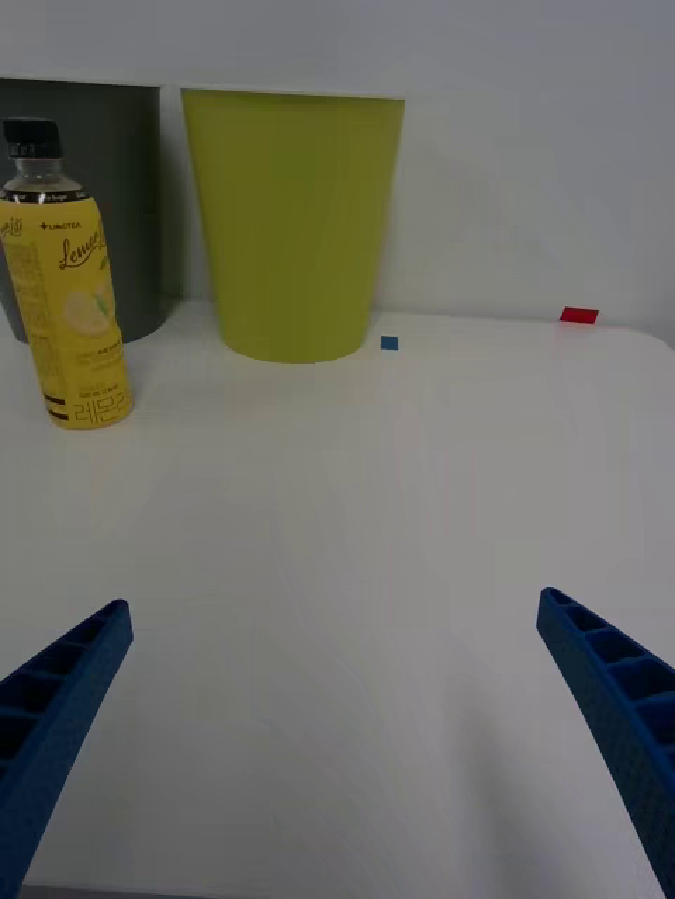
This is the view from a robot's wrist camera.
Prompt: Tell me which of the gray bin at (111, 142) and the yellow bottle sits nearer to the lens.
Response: The yellow bottle

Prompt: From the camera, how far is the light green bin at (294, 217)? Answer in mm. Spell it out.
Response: Four hundred sixty millimetres

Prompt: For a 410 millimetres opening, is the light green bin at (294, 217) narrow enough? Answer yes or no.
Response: Yes

